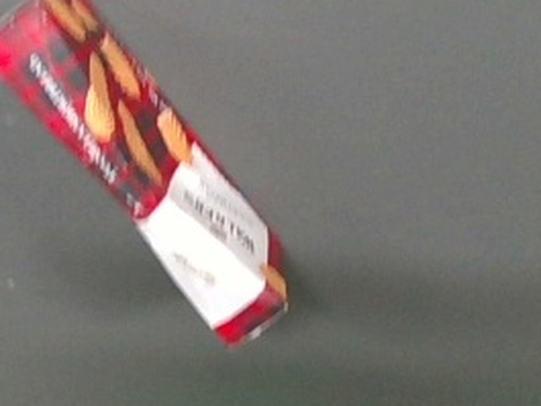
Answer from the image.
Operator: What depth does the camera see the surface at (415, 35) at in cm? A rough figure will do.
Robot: 50 cm.
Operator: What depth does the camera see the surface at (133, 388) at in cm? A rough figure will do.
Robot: 56 cm.
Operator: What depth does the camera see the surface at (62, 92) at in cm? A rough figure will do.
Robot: 39 cm.
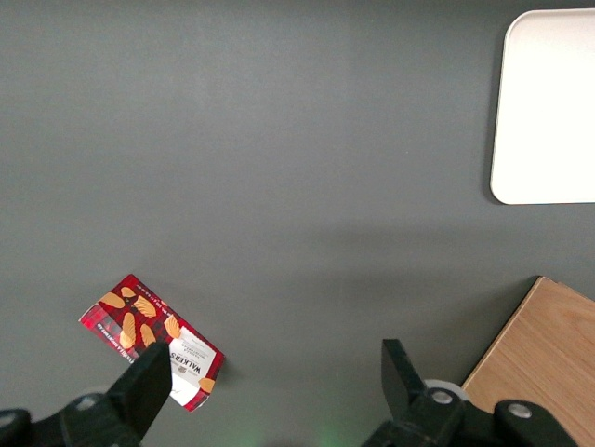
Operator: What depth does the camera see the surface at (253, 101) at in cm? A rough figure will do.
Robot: 52 cm.
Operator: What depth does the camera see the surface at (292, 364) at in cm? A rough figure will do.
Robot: 63 cm.
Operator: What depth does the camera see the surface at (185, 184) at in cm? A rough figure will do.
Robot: 55 cm.
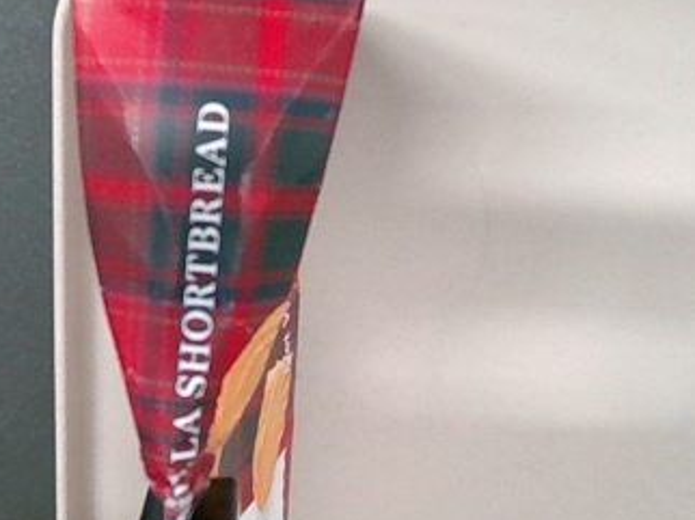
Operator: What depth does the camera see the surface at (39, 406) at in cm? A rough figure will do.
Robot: 24 cm.
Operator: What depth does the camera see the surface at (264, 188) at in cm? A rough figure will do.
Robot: 11 cm.
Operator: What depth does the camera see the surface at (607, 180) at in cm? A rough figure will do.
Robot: 24 cm.
